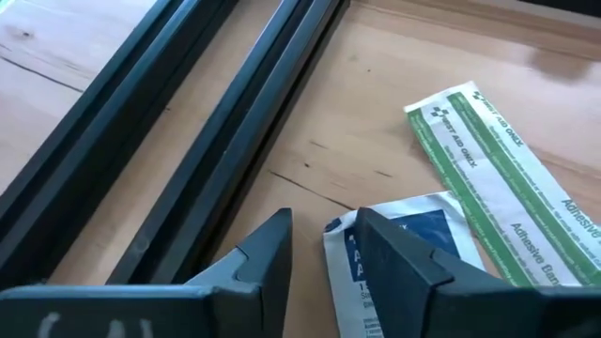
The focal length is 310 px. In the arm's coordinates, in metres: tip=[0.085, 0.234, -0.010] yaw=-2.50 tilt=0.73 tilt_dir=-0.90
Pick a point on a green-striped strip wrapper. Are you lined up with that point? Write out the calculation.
Green-striped strip wrapper: pixel (501, 188)
Where the gripper would land, going straight down: (330, 224)
Offset right in the picture ≈ 0.059 m
Offset up in the picture ≈ 0.010 m
Picture right, in the arm's axes = (cos(yaw), sin(yaw)) = (cos(-2.50), sin(-2.50)) = (-0.801, -0.598)
Picture up, in the arm's axes = (-sin(yaw), cos(yaw)) = (0.598, -0.801)
Move = offset right × picture right + offset up × picture up = 0.059 × (-0.801, -0.598) + 0.010 × (0.598, -0.801) = (-0.041, -0.043) m
New position = tip + move = (0.085, 0.234) + (-0.041, -0.043) = (0.044, 0.191) m
Length of the move = √((-0.041)² + (-0.043)²) = 0.059 m
Lined up (within 0.02 m)? 0.059 ≥ 0.02, so no
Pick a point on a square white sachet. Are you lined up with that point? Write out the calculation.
Square white sachet: pixel (432, 230)
Where the gripper would land, going straight down: (330, 224)
Offset right in the picture ≈ 0.033 m
Offset up in the picture ≈ -0.004 m
Picture right, in the arm's axes = (cos(yaw), sin(yaw)) = (cos(-2.50), sin(-2.50)) = (-0.801, -0.598)
Picture up, in the arm's axes = (-sin(yaw), cos(yaw)) = (0.598, -0.801)
Move = offset right × picture right + offset up × picture up = 0.033 × (-0.801, -0.598) + (-0.004) × (0.598, -0.801) = (-0.029, -0.017) m
New position = tip + move = (0.085, 0.234) + (-0.029, -0.017) = (0.056, 0.217) m
Length of the move = √((-0.029)² + (-0.017)²) = 0.034 m
Lined up (within 0.02 m)? 0.034 ≥ 0.02, so no
